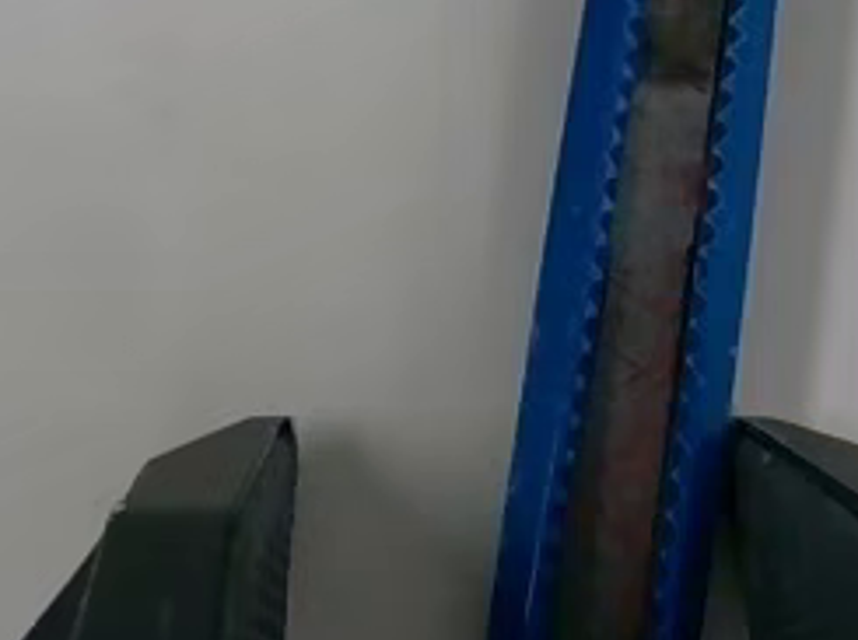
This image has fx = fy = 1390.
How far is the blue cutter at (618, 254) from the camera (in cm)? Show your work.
Real span ≈ 1.4 cm
Opposite edges: (545, 244), (746, 273)
Span in the image = √((746 - 545)² + (273 - 244)²) = 203 px
Depth = focal length · real span / span in the image = 1390 · 1.4 / 203 = 9.6 cm
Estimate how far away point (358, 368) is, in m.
0.100
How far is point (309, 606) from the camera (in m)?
0.099
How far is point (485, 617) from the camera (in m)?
0.099
